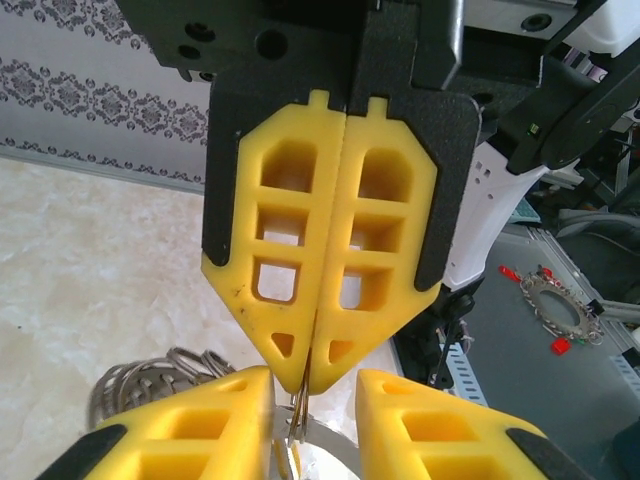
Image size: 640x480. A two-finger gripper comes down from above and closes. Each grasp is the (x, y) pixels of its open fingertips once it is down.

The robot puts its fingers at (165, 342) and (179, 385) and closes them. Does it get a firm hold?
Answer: Yes

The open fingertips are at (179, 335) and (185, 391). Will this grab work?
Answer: Yes

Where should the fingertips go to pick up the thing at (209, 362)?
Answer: [[171, 345], [179, 380]]

